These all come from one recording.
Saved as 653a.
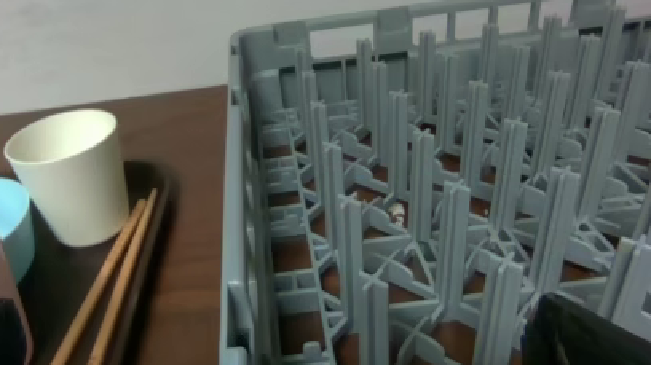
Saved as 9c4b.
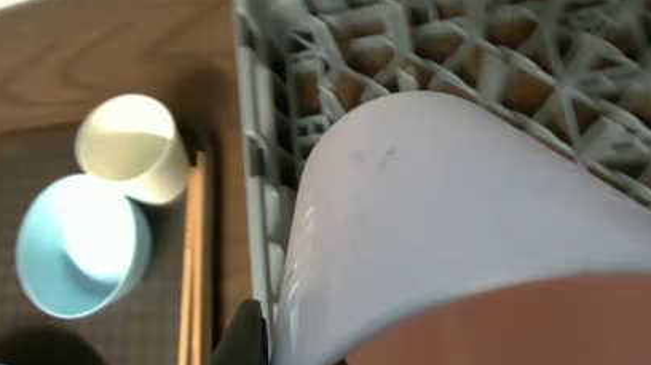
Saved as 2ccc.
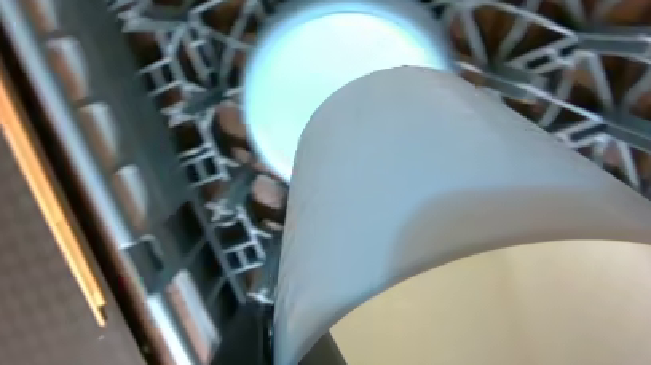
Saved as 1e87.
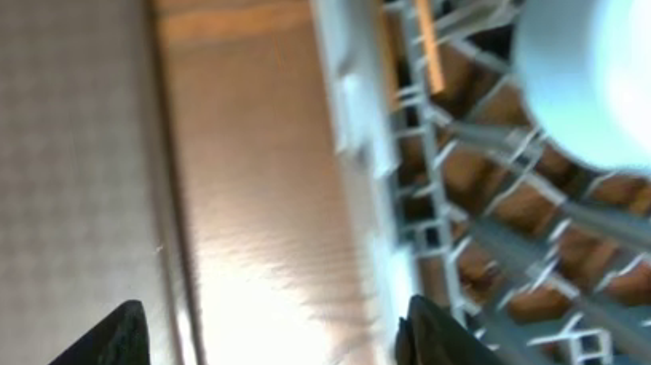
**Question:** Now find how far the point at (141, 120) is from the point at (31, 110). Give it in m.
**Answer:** Just about 0.066 metres.

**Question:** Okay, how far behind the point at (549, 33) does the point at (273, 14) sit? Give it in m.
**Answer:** About 0.062 metres further away.

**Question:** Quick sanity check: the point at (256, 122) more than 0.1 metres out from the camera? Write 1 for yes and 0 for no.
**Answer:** 1

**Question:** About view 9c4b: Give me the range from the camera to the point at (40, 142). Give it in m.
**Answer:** 0.508 metres, roughly.

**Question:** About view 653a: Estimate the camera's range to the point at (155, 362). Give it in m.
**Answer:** Depth: 0.284 metres.

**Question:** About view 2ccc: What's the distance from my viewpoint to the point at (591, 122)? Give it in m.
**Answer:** I'd say 0.316 metres.

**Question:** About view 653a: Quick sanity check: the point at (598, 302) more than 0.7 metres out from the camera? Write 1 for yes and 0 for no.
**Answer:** 0

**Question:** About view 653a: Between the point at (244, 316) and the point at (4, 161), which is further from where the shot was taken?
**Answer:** My answer is the point at (4, 161).

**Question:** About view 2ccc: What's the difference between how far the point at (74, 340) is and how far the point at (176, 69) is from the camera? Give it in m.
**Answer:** Roughly 0.079 metres farther from the camera.

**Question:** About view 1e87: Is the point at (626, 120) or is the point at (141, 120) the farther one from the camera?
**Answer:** I'd go with the point at (141, 120).

